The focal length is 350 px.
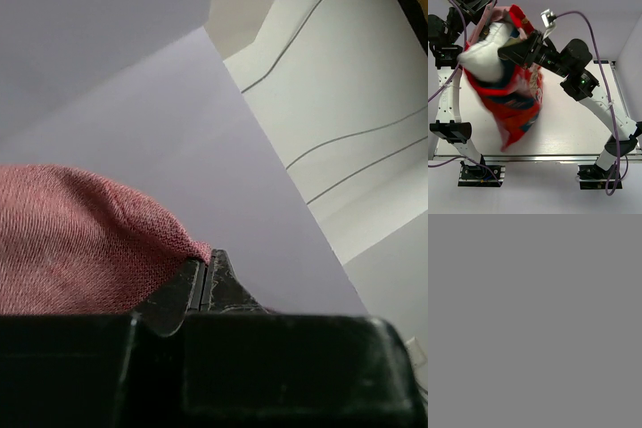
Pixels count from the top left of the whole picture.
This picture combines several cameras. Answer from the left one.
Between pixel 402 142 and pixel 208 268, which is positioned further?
pixel 402 142

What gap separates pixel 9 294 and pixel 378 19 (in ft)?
6.377

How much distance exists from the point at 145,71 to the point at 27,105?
0.287 metres

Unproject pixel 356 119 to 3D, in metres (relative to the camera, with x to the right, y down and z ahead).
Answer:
(0.660, -0.433, 1.595)

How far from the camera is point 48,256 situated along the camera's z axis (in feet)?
0.525

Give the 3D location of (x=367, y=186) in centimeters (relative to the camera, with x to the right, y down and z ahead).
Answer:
(70.7, -12.5, 158.7)

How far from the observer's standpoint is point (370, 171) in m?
1.591

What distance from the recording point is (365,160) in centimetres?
159.0

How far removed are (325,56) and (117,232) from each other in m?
1.698

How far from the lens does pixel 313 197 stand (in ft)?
5.155

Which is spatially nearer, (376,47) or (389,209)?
(389,209)

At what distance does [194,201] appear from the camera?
0.890 metres

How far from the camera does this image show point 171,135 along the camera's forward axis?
34.84 inches

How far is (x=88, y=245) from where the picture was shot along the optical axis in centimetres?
16.5

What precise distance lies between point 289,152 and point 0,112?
1145mm

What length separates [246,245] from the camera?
2.953ft

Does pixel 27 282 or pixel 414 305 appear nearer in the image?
pixel 27 282
